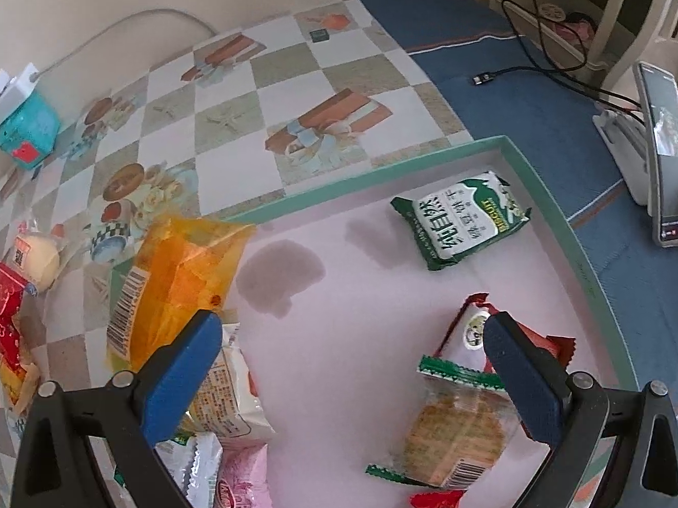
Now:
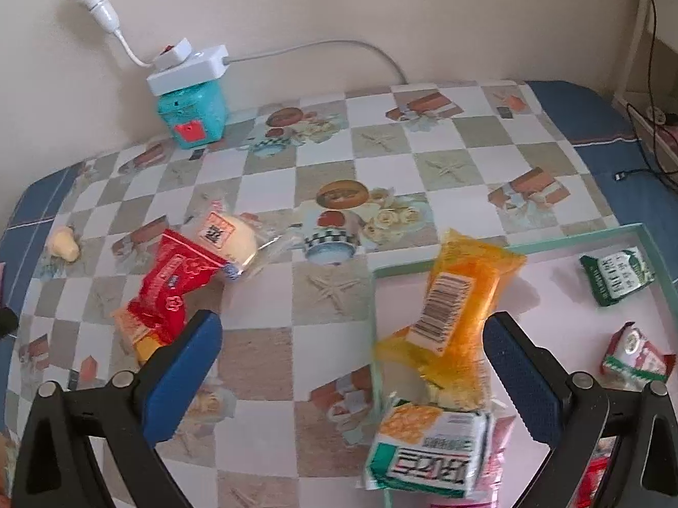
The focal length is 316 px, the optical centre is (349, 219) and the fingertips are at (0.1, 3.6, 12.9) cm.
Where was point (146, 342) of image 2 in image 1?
[3, 368]
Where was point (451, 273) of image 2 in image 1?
[138, 268]
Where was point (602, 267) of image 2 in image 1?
[420, 212]
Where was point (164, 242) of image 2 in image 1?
out of view
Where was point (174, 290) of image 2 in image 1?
out of view
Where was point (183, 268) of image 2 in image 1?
[0, 296]
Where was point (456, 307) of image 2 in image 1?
[131, 312]
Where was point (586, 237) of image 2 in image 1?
[398, 168]
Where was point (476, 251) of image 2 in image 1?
[160, 235]
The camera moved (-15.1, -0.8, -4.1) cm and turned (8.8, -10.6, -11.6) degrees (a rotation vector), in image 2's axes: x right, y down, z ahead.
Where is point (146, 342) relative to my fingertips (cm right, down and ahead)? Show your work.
Same point in image 1: (3, 368)
Lens distortion: too large to triangulate
Depth by eye ≈ 20.4 cm
Right of the camera ≈ -16.5 cm
Down from the camera ≈ 10.0 cm
From the fingertips = (right, down, depth) − fingertips = (-16.5, 10.0, 20.4) − (0.1, 3.6, 12.9) = (-16.6, 6.4, 7.5) cm
Between the fingers? no
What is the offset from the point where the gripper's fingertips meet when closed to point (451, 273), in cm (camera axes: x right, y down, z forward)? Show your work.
Same point in image 1: (138, 268)
Lens distortion: too large to triangulate
Depth by eye ≈ 18.9 cm
Right of the camera ≈ 6.4 cm
Down from the camera ≈ 3.4 cm
From the fingertips = (right, down, depth) − fingertips = (6.4, 3.4, 18.9) − (0.1, 3.6, 12.9) = (6.3, -0.2, 6.0) cm
Between the fingers? no
